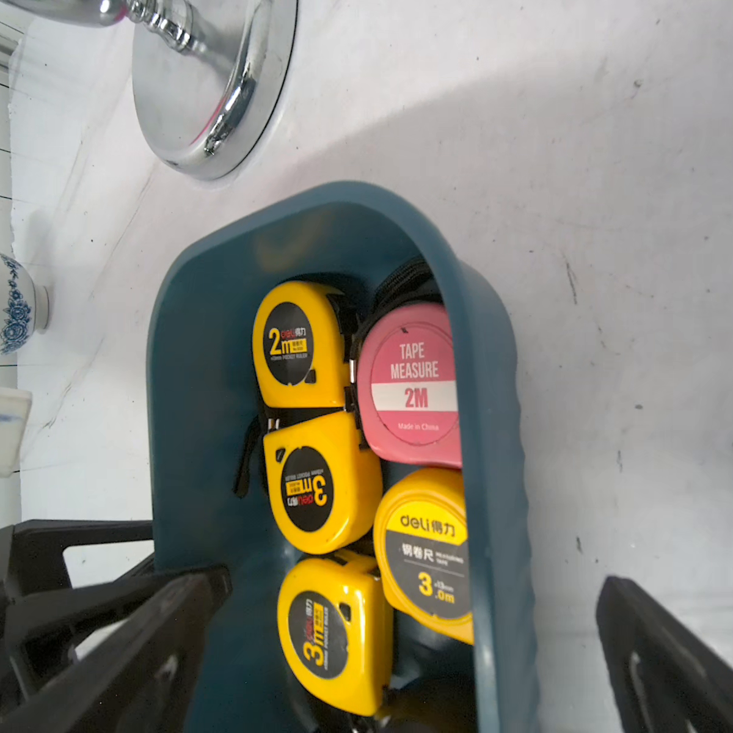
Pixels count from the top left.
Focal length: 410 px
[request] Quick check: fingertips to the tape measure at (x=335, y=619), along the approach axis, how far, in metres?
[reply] 0.044 metres
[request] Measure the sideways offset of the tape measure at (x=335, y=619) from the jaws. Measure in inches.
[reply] Left: 1.1 inches
